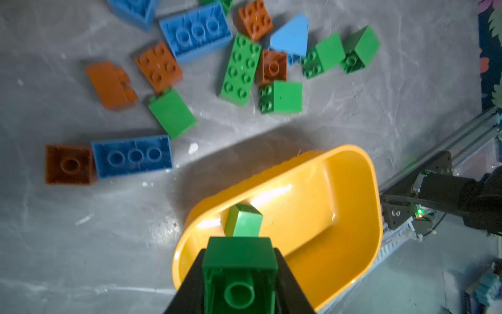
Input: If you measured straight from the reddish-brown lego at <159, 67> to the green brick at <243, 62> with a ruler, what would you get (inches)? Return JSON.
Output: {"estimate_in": 3.4}
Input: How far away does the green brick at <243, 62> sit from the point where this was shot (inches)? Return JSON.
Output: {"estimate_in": 7.6}
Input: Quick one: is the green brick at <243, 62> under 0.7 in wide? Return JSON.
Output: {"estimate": false}
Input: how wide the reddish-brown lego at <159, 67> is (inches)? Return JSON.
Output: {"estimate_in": 1.3}
